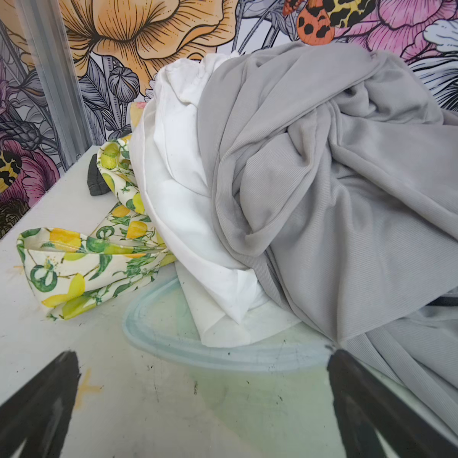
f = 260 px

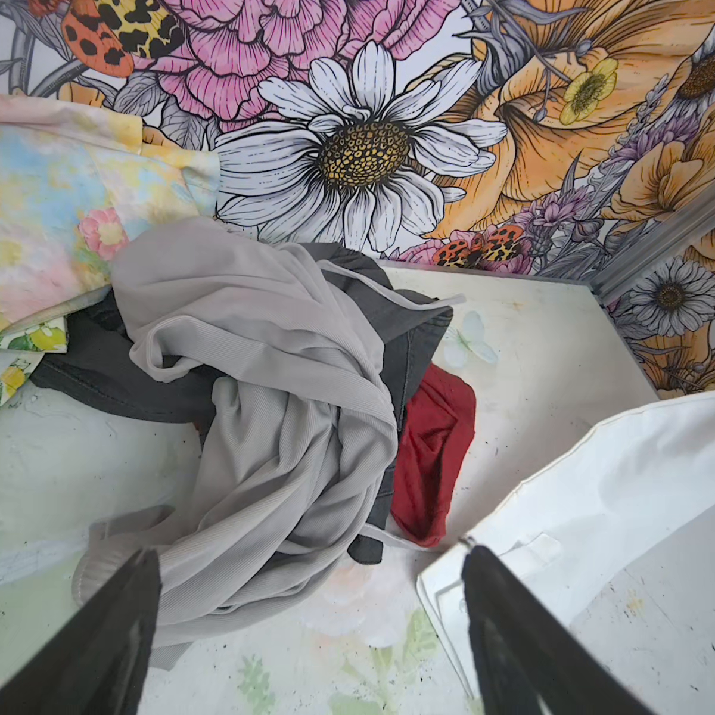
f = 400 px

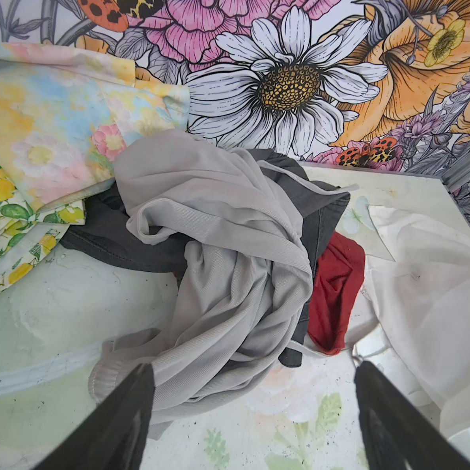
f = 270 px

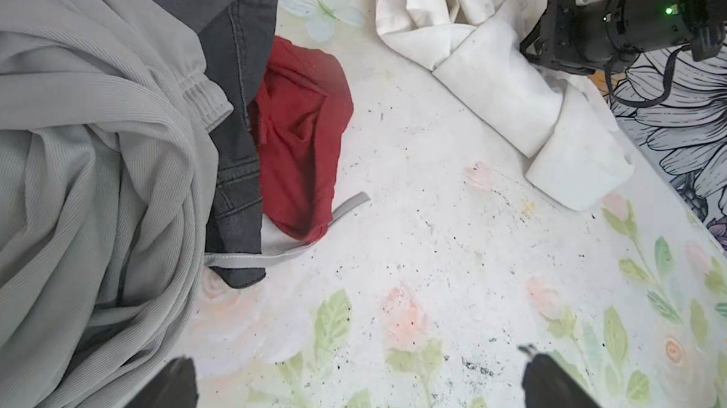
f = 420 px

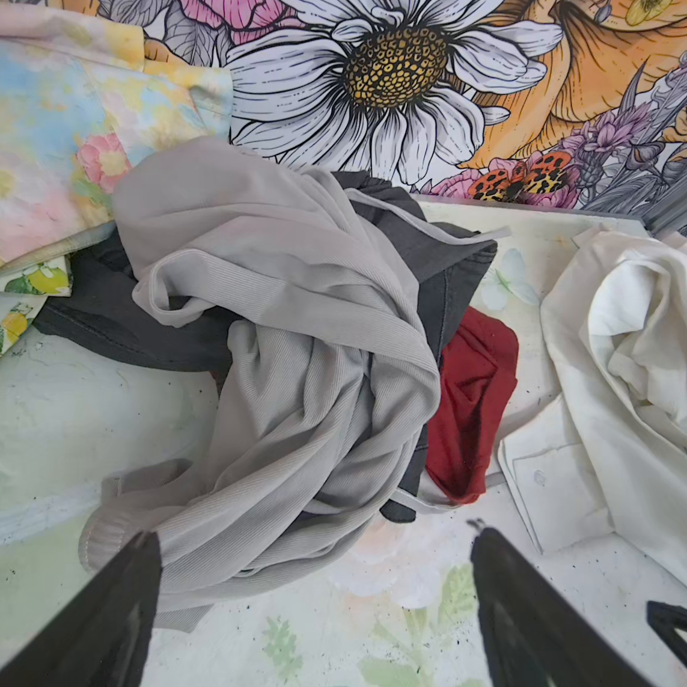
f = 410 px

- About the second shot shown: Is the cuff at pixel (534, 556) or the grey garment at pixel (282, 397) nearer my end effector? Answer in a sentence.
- Looking at the cuff at pixel (534, 556) and the grey garment at pixel (282, 397), the one closer to the robot's fingers is the grey garment.
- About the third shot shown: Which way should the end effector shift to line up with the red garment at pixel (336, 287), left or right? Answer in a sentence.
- The red garment at pixel (336, 287) lies to the gripper's right.
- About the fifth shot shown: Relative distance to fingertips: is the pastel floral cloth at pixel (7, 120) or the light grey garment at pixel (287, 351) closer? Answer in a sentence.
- Of the light grey garment at pixel (287, 351) and the pastel floral cloth at pixel (7, 120), the fingertips are closer to the light grey garment.
